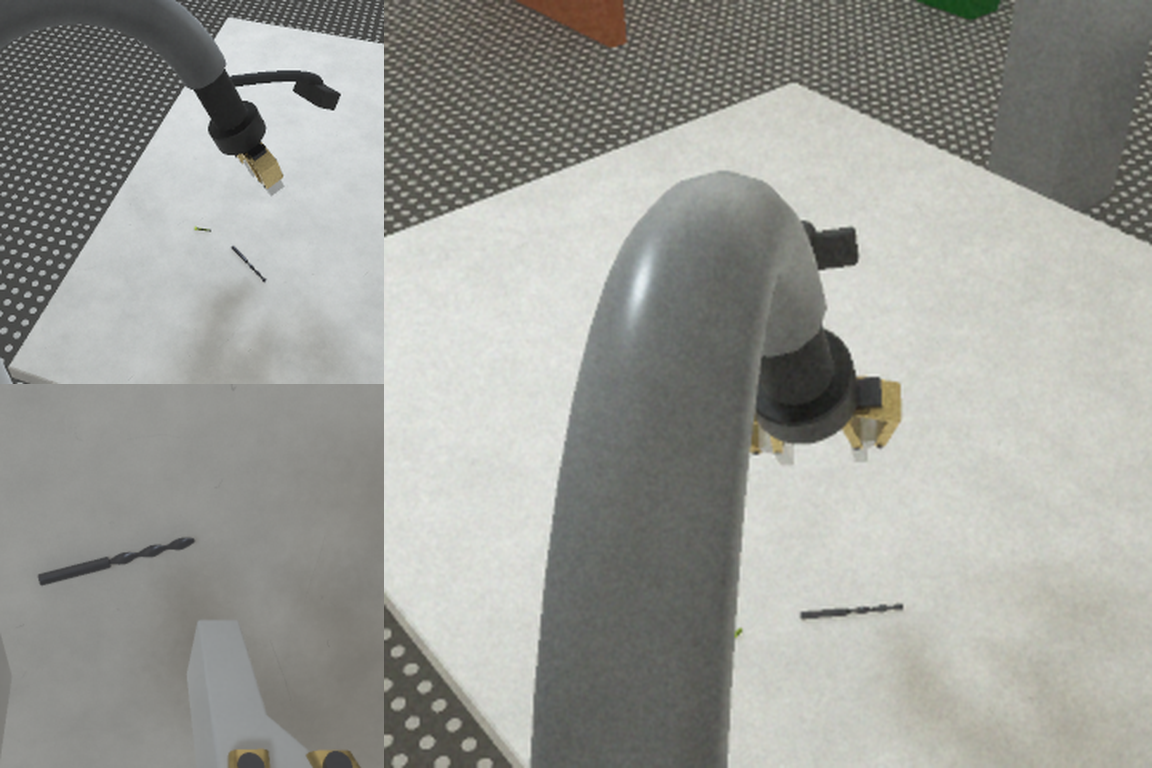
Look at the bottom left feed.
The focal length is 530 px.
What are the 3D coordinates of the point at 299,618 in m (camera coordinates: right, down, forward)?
(0.060, 0.025, 0.308)

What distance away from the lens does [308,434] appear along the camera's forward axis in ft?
0.870

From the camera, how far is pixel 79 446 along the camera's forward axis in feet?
0.762

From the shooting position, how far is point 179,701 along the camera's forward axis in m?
0.306

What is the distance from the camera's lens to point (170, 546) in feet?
0.853

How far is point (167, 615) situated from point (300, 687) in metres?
0.104

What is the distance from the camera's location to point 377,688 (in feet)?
1.147

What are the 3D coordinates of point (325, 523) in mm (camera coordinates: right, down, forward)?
(70, -28, 288)

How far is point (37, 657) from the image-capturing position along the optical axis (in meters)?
0.267

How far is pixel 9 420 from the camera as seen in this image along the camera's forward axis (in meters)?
0.219

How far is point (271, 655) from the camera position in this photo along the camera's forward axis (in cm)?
31.3

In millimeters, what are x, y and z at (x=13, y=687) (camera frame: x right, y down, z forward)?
(-94, 59, 269)

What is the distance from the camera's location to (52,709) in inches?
11.09
